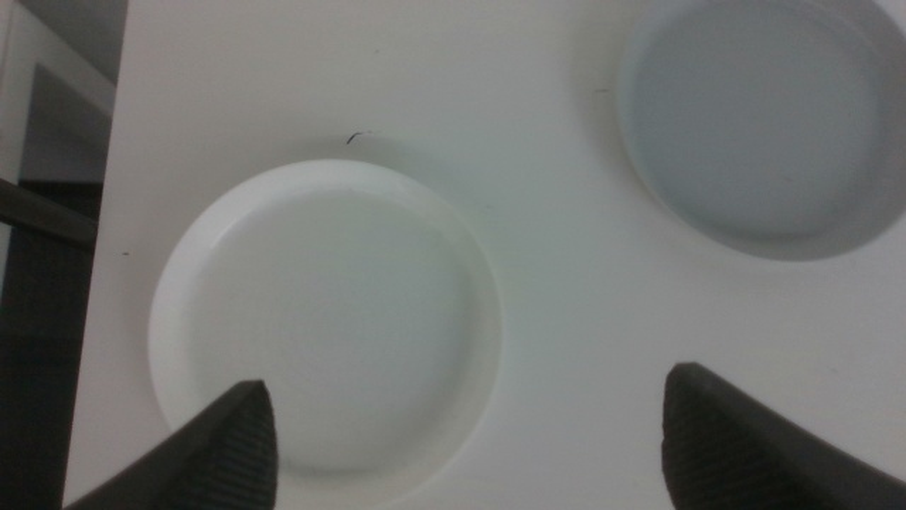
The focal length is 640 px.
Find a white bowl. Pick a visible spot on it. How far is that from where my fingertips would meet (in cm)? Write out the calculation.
Where the fingertips would meet: pixel (480, 412), depth ≈ 11.9 cm
White bowl: pixel (329, 315), depth ≈ 35.8 cm
Forward = object depth − fingertip depth = 35.8 − 11.9 = 23.9 cm
Right of the fingertips ≈ -7.7 cm
Down from the fingertips ≈ 0.3 cm
Straight-line distance = √(forward² + right² + down²) = √(23.9² + (-7.7)² + 0.3²) = 25.1 cm
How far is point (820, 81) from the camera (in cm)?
39.9
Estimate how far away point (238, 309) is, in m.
0.36
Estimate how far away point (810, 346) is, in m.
0.36
